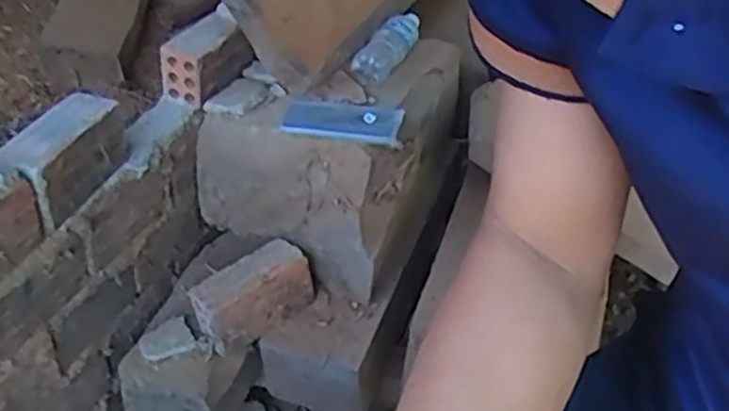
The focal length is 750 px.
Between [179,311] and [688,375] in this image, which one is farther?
[179,311]

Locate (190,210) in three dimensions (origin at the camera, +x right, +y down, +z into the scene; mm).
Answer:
(-277, 8, 1190)

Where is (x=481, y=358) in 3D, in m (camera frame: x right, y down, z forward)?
(0.052, 0.068, 0.331)

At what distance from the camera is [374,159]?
1071mm

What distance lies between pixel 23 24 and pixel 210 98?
3.847 feet

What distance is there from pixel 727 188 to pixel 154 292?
41.21 inches

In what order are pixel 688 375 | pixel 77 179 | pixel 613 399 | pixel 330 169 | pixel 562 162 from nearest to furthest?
pixel 562 162
pixel 688 375
pixel 613 399
pixel 77 179
pixel 330 169

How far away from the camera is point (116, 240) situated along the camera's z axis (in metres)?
1.020

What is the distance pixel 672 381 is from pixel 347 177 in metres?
0.712

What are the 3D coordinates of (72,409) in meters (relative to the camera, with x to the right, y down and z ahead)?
(-0.409, 0.286, 1.045)

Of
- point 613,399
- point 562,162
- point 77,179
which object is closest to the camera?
point 562,162

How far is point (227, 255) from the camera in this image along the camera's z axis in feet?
4.041

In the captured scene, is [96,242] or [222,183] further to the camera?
[222,183]

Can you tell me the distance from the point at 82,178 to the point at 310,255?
367 millimetres

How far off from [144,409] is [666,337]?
892 mm

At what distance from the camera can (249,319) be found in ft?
3.604

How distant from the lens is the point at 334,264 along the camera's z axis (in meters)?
1.139

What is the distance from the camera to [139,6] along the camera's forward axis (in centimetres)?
208.2

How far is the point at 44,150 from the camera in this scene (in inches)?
33.59

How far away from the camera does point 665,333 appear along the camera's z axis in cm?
41.1

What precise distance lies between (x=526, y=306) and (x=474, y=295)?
0.025 meters

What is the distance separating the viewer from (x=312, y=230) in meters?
1.133

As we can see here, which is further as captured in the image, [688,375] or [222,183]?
[222,183]
